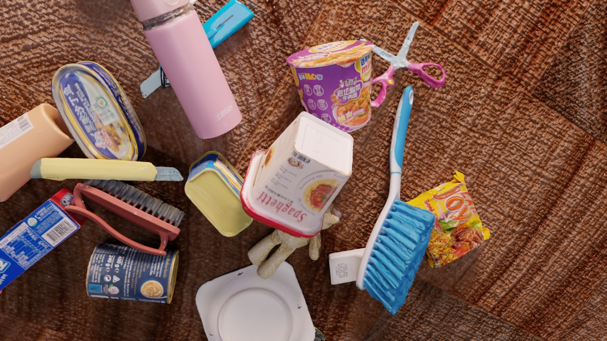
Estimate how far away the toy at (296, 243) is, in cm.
63.9
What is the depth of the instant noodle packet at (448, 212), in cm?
67.0
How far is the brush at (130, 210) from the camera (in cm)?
58.7
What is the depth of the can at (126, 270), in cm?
61.4
